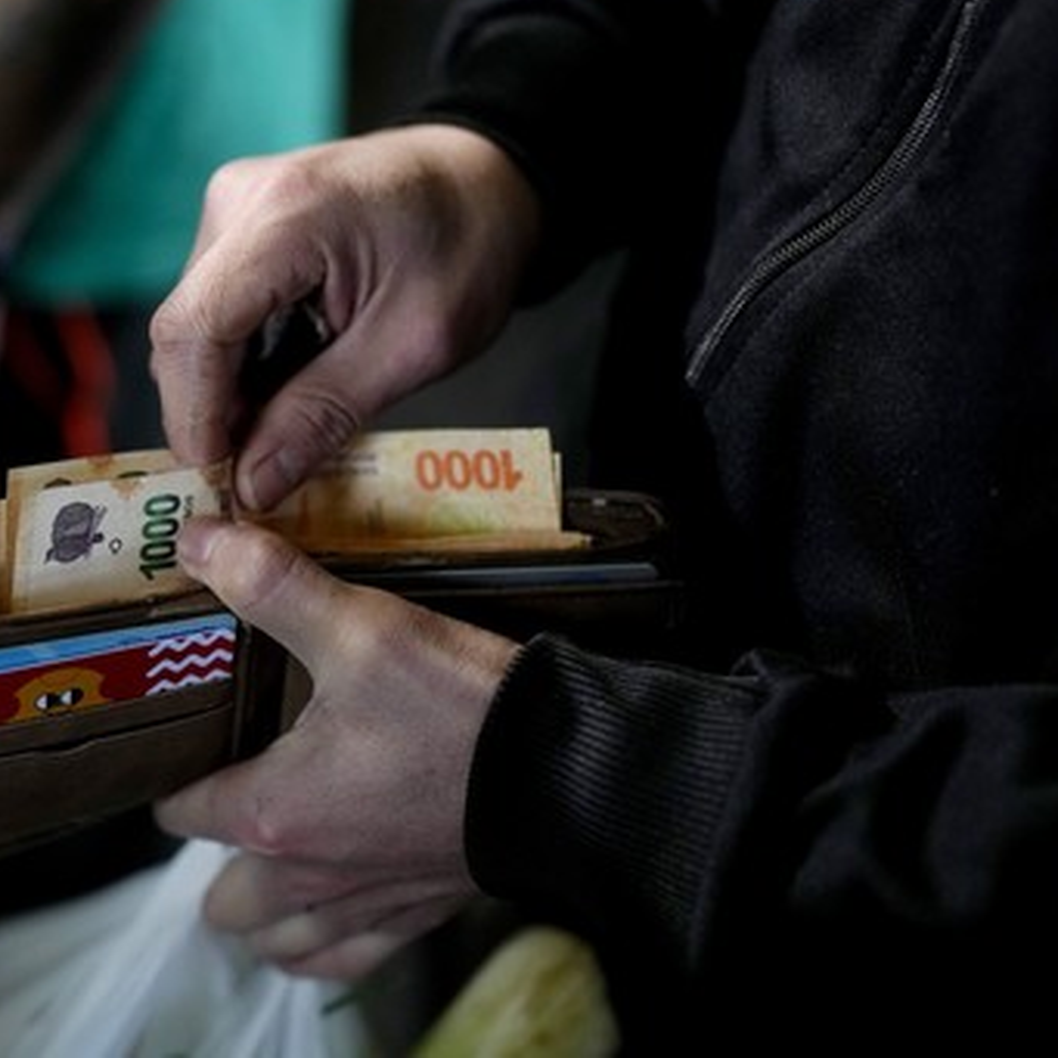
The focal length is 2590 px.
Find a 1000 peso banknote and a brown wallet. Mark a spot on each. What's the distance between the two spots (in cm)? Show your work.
1000 peso banknote: pixel (426, 491), depth ≈ 70.5 cm
Brown wallet: pixel (147, 690), depth ≈ 69.3 cm
Offset across the image ≈ 9.2 cm
Depth offset = 70.5 - 69.3 = 1.2 cm
Total distance = sqrt(offset across the image^2 + depth offset^2) = sqrt(9.2^2 + 1.2^2) = 9.3 cm
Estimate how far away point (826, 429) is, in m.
0.688
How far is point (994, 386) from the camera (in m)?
0.646
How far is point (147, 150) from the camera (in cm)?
107.8
